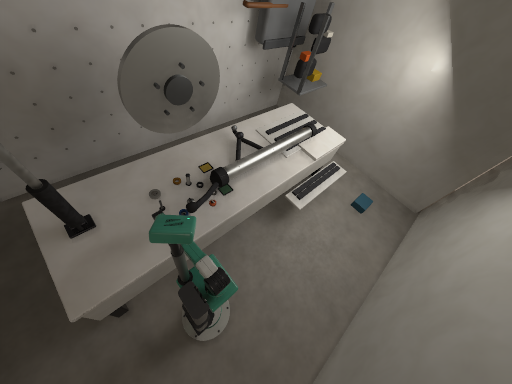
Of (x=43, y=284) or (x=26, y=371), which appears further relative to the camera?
(x=43, y=284)

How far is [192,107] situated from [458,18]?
3097 millimetres

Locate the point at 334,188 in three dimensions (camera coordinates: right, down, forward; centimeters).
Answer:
(135.8, -6.1, 356.2)

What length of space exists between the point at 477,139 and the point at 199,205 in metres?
3.507

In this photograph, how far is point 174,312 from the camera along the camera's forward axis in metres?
2.087

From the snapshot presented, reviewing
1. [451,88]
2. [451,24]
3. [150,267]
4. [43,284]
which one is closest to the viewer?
[150,267]

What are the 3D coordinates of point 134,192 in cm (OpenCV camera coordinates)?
(-112.6, 0.5, 190.9)

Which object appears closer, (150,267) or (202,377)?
(150,267)

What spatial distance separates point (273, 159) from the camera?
253.9 cm

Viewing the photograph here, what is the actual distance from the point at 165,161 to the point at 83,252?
106.3 cm

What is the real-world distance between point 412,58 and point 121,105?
3780mm

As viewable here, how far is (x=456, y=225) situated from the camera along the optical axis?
2.276 metres

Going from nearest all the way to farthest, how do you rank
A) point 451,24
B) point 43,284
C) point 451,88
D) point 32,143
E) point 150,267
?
point 150,267
point 43,284
point 32,143
point 451,24
point 451,88

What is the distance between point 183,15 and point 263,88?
2.010 meters

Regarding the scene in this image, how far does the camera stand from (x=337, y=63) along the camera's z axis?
11.188 ft

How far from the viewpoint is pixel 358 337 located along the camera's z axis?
2.005 m

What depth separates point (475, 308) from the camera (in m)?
1.272

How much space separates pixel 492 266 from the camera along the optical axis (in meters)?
1.431

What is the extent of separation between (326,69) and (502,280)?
139.64 inches

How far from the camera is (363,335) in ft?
6.453

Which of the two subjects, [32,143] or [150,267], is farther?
[32,143]

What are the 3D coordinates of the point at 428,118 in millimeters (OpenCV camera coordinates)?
(2414, -1028, 2881)

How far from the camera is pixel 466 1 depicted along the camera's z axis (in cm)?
220.5
